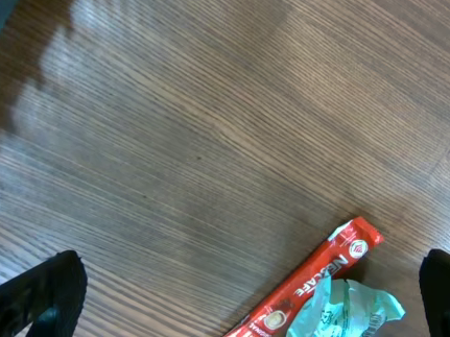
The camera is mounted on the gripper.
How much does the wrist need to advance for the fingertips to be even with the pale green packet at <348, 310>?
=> Estimated 7.9 cm.
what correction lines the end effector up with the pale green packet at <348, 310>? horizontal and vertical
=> Approximately 6.1 cm right and 11.6 cm down.
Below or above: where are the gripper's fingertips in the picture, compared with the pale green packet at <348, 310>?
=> In the picture, the gripper's fingertips are above the pale green packet at <348, 310>.
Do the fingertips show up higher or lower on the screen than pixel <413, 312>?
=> In the picture, the fingertips appear higher than pixel <413, 312>.
